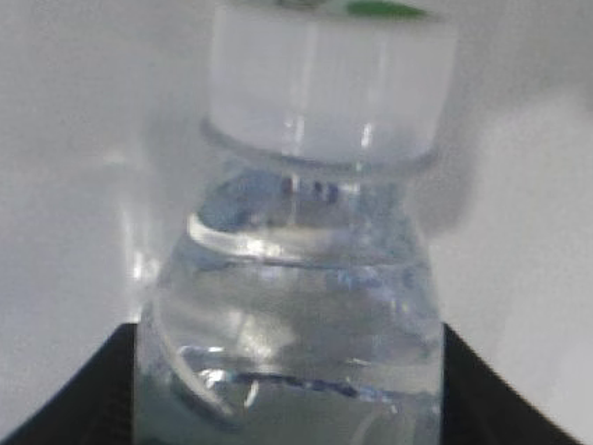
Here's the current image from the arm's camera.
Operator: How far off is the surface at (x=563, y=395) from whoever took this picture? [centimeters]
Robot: 15.2 cm.
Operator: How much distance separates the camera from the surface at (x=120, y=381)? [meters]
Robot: 0.095 m.
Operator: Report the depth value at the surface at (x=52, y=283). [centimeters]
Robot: 13.6 cm.
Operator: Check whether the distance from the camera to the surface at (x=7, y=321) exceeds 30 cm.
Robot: No.
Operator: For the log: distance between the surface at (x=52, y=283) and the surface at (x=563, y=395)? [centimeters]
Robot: 11.0 cm.
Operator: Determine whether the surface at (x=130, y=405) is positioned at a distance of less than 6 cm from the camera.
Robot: No.
